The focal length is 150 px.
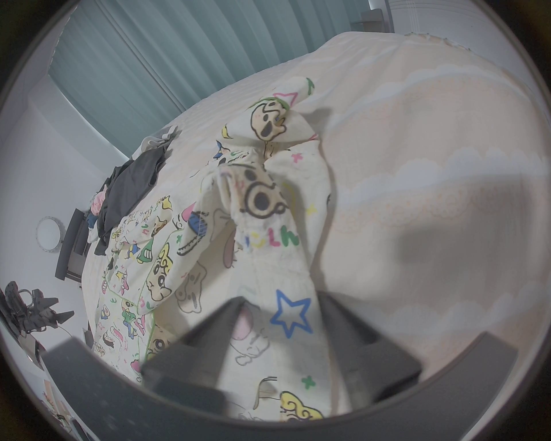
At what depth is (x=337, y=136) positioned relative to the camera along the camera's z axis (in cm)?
9.2

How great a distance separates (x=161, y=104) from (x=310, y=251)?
75.24 inches

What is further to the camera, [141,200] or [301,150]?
[141,200]

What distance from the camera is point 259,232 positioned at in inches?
2.85

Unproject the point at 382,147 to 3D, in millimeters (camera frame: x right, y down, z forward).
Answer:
(64, -43, 70)

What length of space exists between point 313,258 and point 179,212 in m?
0.159

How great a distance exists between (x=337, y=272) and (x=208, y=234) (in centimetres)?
8.3

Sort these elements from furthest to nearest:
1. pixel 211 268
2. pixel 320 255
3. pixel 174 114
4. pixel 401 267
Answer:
pixel 174 114 → pixel 211 268 → pixel 320 255 → pixel 401 267

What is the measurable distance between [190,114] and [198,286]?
95.7 cm

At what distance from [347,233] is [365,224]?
1.0 centimetres

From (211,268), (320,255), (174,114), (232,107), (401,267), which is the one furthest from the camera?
(174,114)

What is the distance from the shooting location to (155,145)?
16.52 inches

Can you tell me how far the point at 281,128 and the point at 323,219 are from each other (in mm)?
66

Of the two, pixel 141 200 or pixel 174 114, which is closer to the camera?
pixel 141 200

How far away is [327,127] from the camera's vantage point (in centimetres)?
10.4

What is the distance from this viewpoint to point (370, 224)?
0.067 metres

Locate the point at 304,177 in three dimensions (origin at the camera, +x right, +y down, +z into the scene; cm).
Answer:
(1.8, -2.7, 8.9)

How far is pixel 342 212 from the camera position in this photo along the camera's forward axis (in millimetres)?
78

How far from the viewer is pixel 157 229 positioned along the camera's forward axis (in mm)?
181

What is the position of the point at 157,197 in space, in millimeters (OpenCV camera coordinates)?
(-231, -46, 242)

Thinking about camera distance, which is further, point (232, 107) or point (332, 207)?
point (232, 107)

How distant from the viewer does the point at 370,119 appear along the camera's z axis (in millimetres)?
78

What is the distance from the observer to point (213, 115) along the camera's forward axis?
391mm
